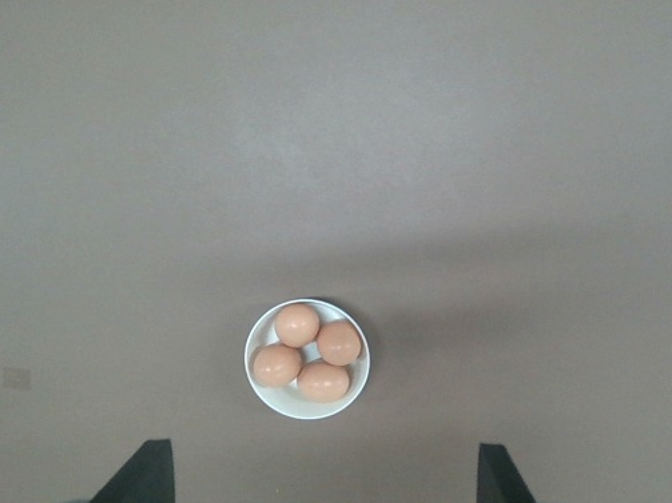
Give me the range from the camera to the bowl at (309, 359).
Answer:
Approximately 51.4 cm
I want to know how far the bowl at (309, 359) is from point (444, 208).
Answer:
Approximately 20.1 cm
Give me the depth of point (397, 450).
Answer:
Approximately 54.3 cm
does the camera sit more than 100 cm from point (182, 23)
Return a boolean.
Answer:
False
Compute the depth of point (444, 208) in camera coordinates.
Answer:
Approximately 50.8 cm
Along the viewing direction, how far away is point (601, 102)?
Answer:
Approximately 48.3 cm
What's the as-the-crow-flies distance from point (310, 196) to point (397, 450)?
Answer:
Approximately 28.3 cm
